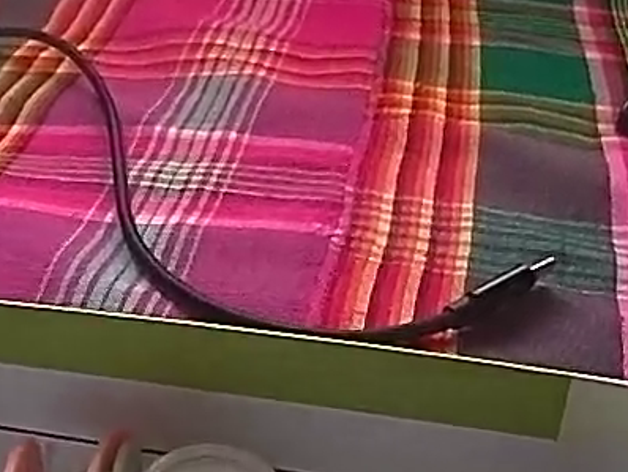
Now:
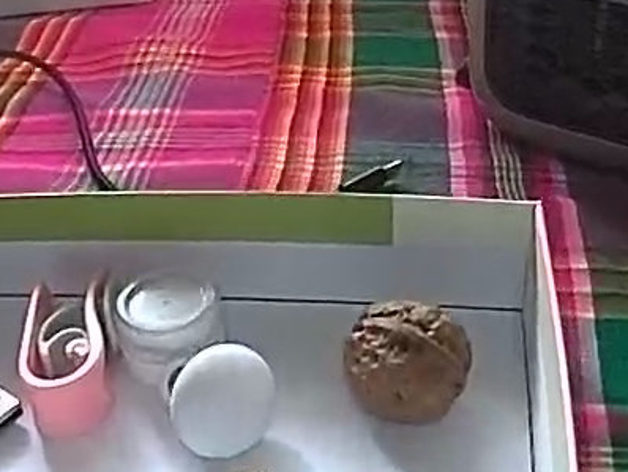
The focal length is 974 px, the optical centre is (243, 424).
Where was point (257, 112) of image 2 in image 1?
[353, 150]
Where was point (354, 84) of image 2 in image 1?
[482, 119]
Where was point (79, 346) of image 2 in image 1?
out of view
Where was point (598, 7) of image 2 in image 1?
out of view
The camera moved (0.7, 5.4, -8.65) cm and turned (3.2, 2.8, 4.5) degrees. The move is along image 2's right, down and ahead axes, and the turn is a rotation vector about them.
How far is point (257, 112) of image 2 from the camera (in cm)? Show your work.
Same point in image 1: (353, 150)
Lens distortion: too large to triangulate
Estimated depth ≈ 35.1 cm
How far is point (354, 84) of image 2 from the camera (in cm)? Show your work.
Same point in image 1: (482, 119)
Lens distortion: too large to triangulate
Estimated depth ≈ 36.4 cm
